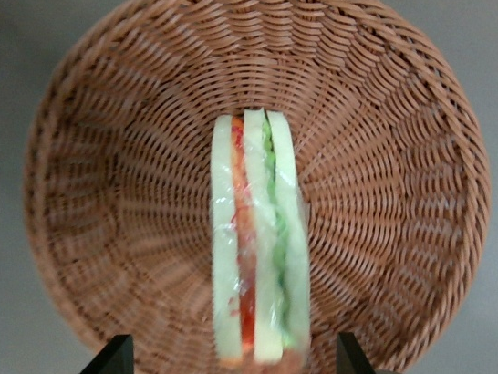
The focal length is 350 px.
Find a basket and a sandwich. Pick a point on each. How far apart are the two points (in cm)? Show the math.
Basket: at (108, 185), depth ~ 26.1 cm
Sandwich: at (258, 248), depth ~ 17.7 cm
Offset across the image ~ 12.2 cm
Depth offset = 26.1 - 17.7 = 8.4 cm
Straight-line distance = sqrt(offset across the image**2 + depth offset**2) = sqrt(12.2**2 + 8.4**2) = 14.8 cm
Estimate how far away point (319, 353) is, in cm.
26.8
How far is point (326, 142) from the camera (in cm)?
25.3
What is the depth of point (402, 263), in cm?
26.4
